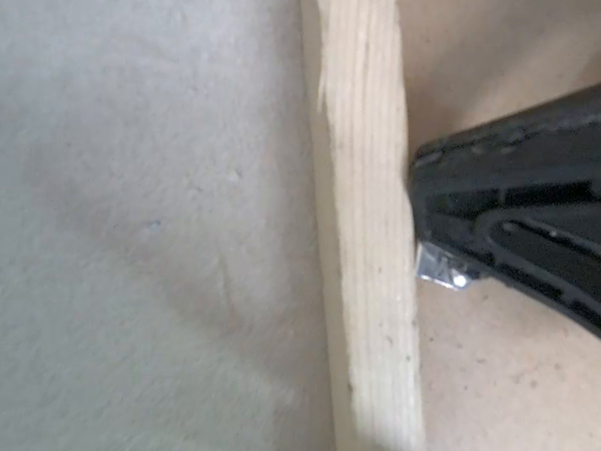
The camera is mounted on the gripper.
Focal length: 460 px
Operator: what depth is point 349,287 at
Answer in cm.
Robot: 8.1 cm.
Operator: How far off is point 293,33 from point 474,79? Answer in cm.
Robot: 3.6 cm.
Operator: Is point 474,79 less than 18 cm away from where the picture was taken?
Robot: Yes.
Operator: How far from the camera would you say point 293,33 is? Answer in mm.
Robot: 88 mm.
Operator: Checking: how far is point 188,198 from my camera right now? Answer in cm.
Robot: 8.8 cm.
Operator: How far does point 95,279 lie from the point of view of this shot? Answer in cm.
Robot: 8.8 cm.
